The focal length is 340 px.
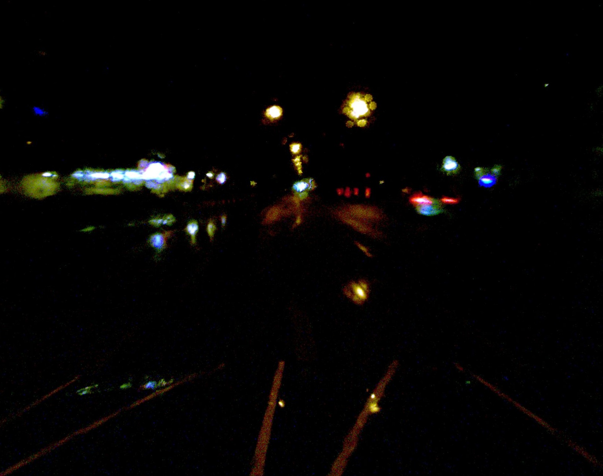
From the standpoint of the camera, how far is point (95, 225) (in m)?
16.5

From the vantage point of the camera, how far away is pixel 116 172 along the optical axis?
105 feet

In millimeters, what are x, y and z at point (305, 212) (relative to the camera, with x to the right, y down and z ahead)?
(353, -1912, 25158)

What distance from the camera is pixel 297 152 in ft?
203

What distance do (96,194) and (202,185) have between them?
458 inches

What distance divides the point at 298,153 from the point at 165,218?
46.9m

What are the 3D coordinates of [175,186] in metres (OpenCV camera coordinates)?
(-13.86, -5.59, 36.43)

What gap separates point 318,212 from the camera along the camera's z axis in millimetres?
24968

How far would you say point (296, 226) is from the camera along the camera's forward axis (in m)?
15.6

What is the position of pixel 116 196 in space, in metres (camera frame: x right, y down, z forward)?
(-16.36, -3.60, 28.87)

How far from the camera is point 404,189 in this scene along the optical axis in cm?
4889

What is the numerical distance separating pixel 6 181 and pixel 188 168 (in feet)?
51.4

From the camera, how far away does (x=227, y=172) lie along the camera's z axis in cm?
3841

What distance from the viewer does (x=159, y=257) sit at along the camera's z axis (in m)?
7.87

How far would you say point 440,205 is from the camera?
47.8 ft
